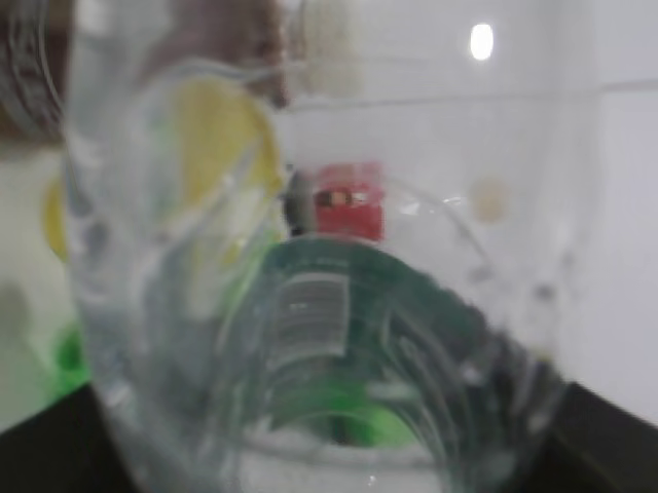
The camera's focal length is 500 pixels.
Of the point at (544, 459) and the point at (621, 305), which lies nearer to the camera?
The point at (544, 459), it seems.
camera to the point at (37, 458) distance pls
62 millimeters from the camera.
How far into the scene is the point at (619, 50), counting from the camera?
Its depth is about 395 millimeters.
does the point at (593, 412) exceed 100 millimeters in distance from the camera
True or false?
False.
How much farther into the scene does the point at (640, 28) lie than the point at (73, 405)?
It's 314 millimeters farther away.
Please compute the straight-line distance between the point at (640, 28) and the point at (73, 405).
roughly 455 millimeters
